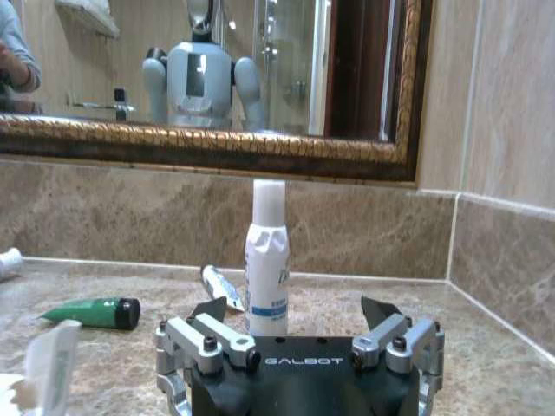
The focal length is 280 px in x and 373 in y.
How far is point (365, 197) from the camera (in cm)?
48.6
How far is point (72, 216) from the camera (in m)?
0.47
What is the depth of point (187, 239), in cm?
48.2
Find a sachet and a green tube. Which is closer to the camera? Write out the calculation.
Sachet: at (217, 283), depth ~ 39.2 cm
Green tube: at (90, 313), depth ~ 30.9 cm
Comparison: 30.9 < 39.2
Closer: green tube
